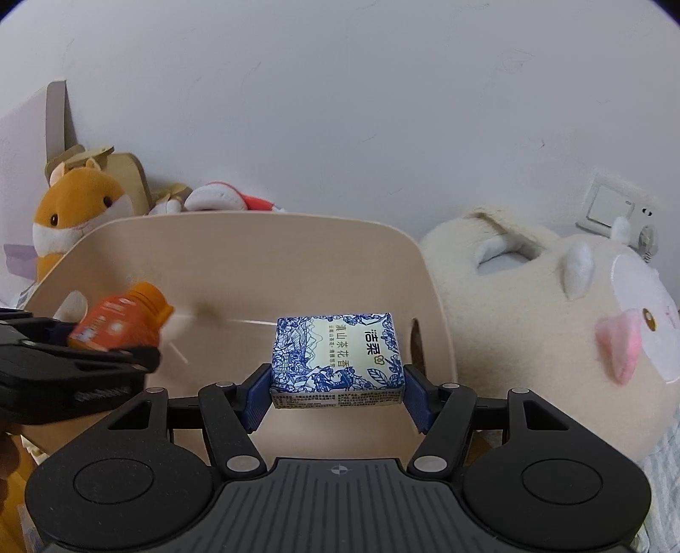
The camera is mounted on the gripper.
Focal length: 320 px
Q: To swap the large cream plush at <553, 306> and the orange bottle at <123, 319>, which way should someone at the camera slide the large cream plush at <553, 306>, right or left?
A: Left
Q: Is it wrong to say that the orange bottle at <123, 319> sits right of the large cream plush at <553, 306> from the camera's point of view?
A: Yes
